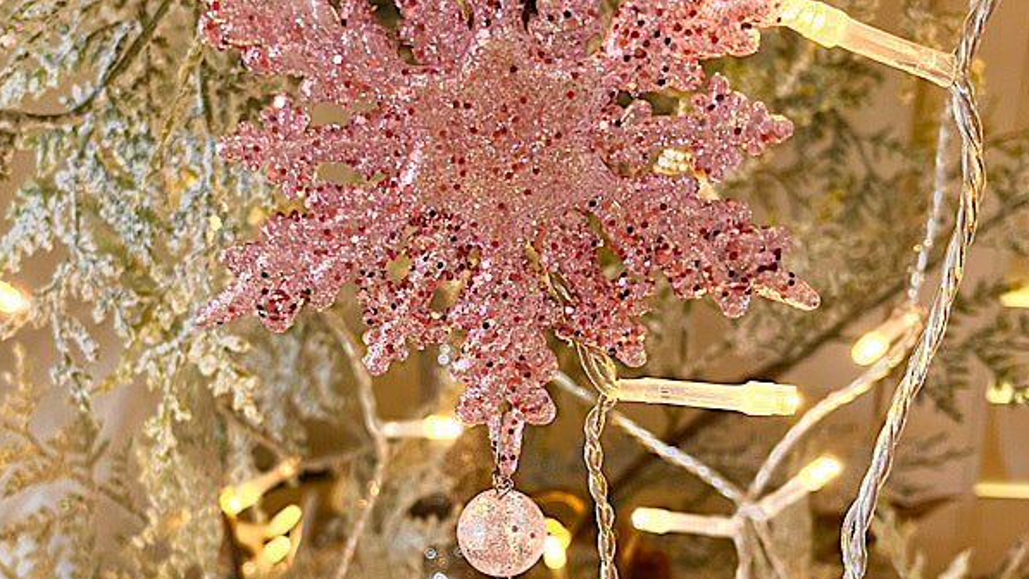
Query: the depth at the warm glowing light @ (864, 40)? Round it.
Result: 0.30 m
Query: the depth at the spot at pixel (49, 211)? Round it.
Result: 0.41 m
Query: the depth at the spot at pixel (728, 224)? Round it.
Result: 0.30 m
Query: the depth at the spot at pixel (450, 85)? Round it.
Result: 0.29 m
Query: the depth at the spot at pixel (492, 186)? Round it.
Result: 0.29 m
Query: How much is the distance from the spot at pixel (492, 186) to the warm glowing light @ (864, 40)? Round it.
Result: 0.06 m
